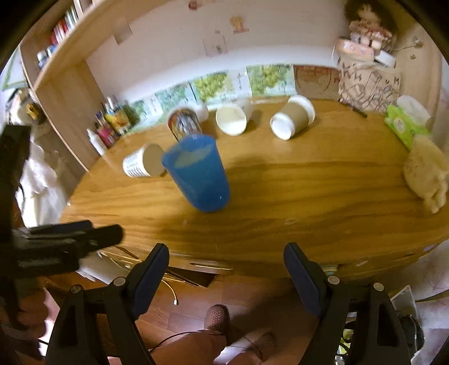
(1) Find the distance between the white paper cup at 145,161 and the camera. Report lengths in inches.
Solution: The depth is 12.1 in.
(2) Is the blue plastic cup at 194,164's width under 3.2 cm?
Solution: No
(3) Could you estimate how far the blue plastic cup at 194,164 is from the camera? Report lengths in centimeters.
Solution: The blue plastic cup at 194,164 sits about 18.2 cm away.
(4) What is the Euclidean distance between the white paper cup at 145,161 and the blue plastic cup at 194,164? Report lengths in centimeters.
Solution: Around 17.8 cm.
